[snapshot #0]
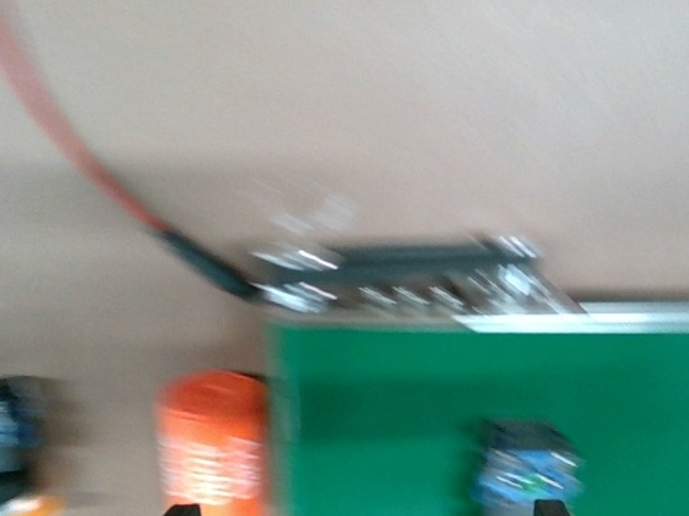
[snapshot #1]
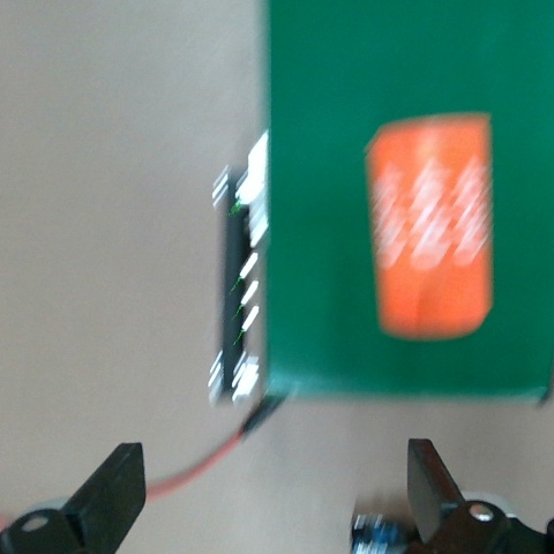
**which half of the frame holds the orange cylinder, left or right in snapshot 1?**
right

